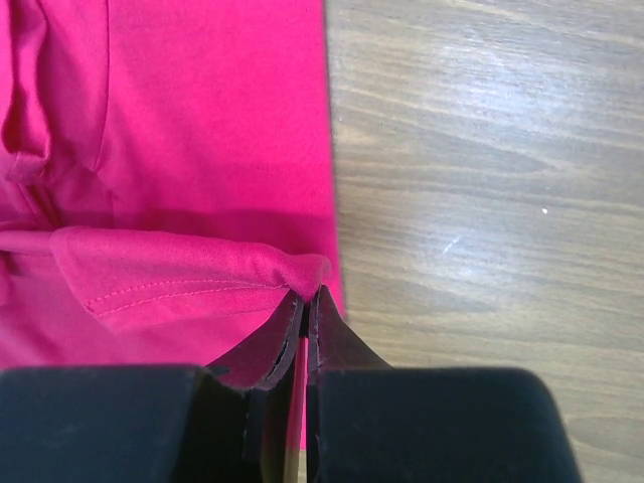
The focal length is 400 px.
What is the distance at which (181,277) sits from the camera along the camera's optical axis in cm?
17.7

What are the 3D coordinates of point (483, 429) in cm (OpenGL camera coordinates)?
(1.2, -1.4, -3.0)

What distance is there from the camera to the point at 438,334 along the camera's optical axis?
0.683ft

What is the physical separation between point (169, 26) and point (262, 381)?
0.16 m

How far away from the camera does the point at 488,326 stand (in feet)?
0.67

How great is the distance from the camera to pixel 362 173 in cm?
18.0

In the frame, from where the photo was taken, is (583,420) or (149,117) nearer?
(149,117)

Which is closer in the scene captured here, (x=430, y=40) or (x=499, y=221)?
(x=430, y=40)

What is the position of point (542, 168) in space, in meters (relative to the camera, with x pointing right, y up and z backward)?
(0.096, 0.033, -0.174)

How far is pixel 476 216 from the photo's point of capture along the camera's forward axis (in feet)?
0.60

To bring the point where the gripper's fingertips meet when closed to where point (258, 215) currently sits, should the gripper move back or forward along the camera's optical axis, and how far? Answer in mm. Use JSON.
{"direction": "forward", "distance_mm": 44}

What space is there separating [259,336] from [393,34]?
13.1 centimetres

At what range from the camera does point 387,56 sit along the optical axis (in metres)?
0.16

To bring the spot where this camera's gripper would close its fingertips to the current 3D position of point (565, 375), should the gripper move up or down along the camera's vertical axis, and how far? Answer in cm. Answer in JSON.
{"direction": "down", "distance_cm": 5.1}

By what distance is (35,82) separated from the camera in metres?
0.17

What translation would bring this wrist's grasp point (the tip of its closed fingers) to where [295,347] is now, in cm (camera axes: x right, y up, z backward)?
(-0.1, -0.4, 6.0)

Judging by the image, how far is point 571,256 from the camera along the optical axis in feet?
0.61

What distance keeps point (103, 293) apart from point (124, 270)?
0.02m

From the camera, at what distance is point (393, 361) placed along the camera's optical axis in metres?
0.22

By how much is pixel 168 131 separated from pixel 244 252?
0.07m

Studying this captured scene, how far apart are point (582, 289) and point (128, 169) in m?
0.23

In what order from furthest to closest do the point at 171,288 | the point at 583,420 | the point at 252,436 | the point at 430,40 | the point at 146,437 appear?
the point at 583,420 > the point at 171,288 > the point at 430,40 > the point at 252,436 > the point at 146,437

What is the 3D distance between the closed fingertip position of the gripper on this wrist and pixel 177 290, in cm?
7.2

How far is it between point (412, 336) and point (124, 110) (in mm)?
177

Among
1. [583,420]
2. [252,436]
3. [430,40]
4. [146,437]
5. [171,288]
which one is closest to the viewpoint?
[146,437]

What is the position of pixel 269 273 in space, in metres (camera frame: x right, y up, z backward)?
(-0.021, -0.011, -0.151)

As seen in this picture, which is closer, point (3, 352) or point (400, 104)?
point (400, 104)
